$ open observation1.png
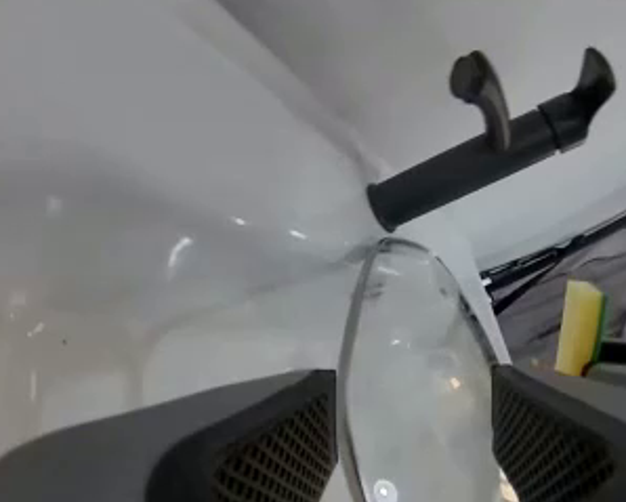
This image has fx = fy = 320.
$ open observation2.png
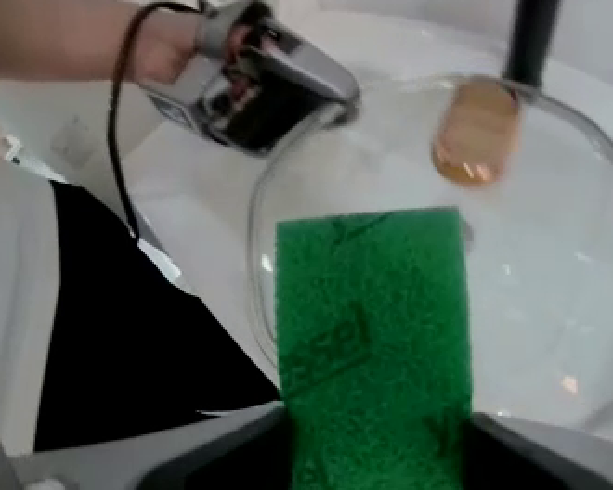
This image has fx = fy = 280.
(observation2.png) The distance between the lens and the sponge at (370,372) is 9.1 cm.
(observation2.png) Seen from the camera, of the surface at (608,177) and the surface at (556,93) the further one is the surface at (556,93).
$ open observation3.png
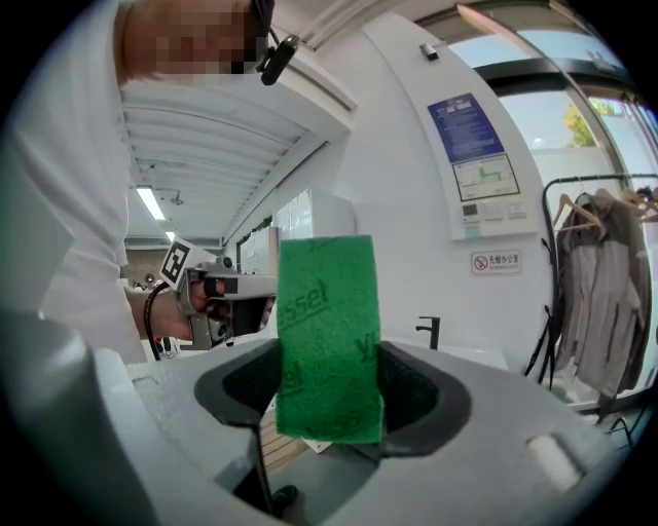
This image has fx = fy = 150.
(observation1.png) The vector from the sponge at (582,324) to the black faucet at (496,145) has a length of 20.8 cm.
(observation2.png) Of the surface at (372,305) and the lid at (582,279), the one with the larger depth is the lid at (582,279).
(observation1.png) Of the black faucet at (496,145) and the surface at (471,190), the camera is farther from the surface at (471,190).
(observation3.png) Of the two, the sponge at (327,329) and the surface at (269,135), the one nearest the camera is the sponge at (327,329).
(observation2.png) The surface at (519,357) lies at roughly 12.3 cm from the camera.
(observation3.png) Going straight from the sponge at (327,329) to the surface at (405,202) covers 95.4 cm.
